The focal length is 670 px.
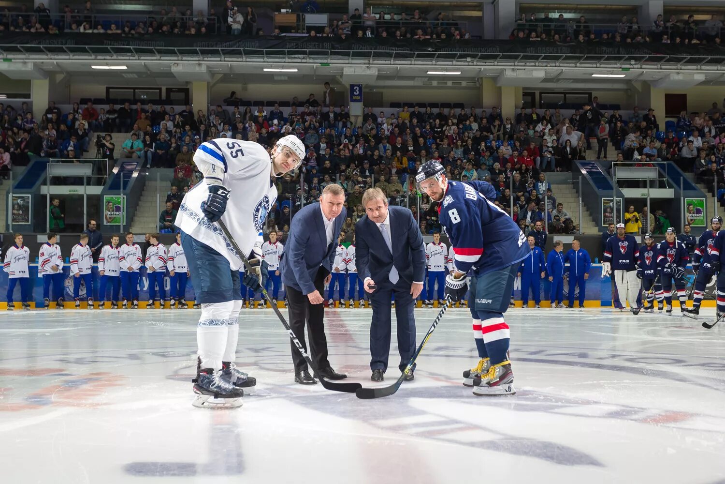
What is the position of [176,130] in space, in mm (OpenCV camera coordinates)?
(-5520, -3295, 19812)

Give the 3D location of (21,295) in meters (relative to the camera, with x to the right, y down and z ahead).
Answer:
(-6.97, 1.10, 13.65)

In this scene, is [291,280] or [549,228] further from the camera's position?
[549,228]

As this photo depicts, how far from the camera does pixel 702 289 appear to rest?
34.1ft

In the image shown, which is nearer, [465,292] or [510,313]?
[465,292]

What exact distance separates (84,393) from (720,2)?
2636 cm

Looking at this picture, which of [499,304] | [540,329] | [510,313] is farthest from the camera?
[510,313]

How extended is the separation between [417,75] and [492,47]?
3.08 metres

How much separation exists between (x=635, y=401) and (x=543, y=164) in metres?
16.2

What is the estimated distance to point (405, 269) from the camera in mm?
4734

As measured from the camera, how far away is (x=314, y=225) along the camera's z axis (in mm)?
4605

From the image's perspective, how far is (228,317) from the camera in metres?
3.76

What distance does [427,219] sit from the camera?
1516 cm

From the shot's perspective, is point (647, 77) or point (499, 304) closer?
point (499, 304)

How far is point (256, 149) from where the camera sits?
397 cm

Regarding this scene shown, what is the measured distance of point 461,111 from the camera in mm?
21719

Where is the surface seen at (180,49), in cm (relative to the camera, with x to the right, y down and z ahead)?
(-552, -583, 2019)

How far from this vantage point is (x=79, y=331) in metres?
8.15

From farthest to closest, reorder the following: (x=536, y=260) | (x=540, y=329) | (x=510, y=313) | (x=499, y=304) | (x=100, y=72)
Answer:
(x=100, y=72) → (x=536, y=260) → (x=510, y=313) → (x=540, y=329) → (x=499, y=304)

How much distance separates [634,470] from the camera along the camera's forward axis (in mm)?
2488

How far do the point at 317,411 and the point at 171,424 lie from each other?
74 cm

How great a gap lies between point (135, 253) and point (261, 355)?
9.14 m

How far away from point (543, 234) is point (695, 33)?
1148 centimetres
